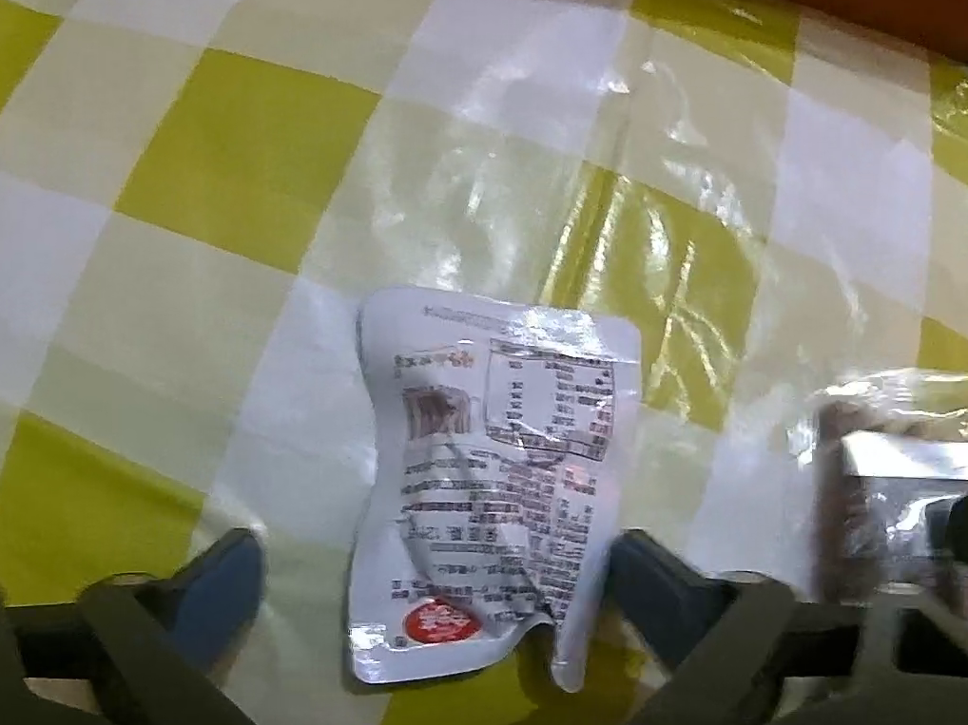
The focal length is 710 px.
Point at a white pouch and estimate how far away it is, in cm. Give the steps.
Pixel: (495, 477)
Opposite edges: (485, 668), (501, 301)
Apparent size = √((501 − 485)² + (668 − 301)²) = 367 px
Actual size ≈ 8.4 cm
Depth = focal length × actual size ÷ apparent size = 710 × 8.4 ÷ 367 = 16.3 cm
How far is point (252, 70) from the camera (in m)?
0.180
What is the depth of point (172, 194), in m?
0.171
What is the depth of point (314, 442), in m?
0.160
